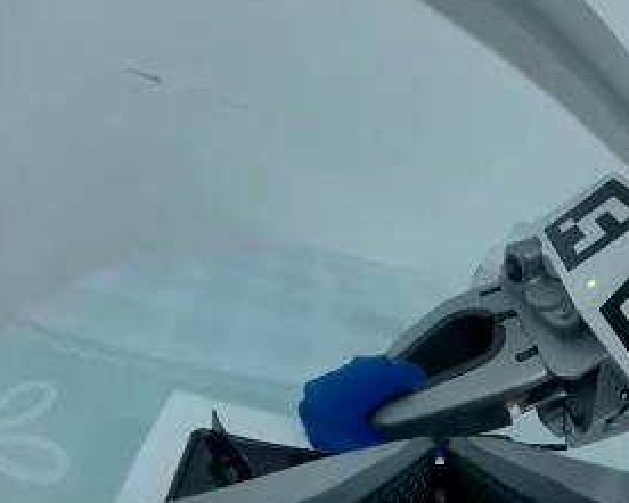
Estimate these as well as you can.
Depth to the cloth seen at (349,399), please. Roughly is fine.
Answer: It's roughly 7 in from the lens.
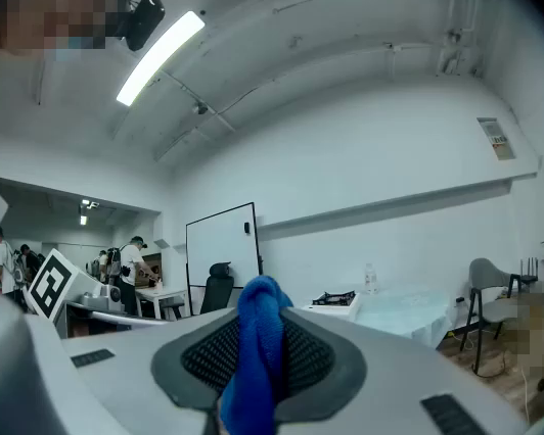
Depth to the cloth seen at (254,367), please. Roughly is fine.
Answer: It's roughly 3 in from the lens.
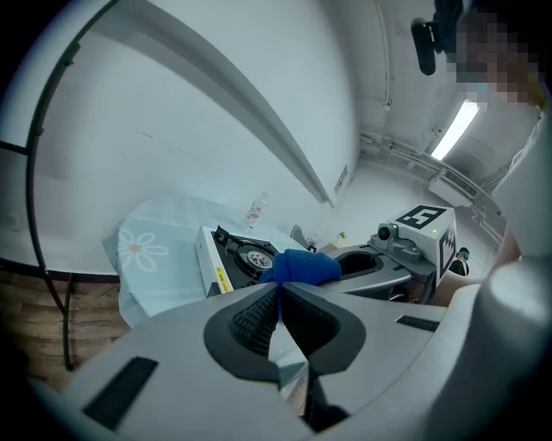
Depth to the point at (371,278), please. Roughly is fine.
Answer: It's roughly 4 in from the lens.
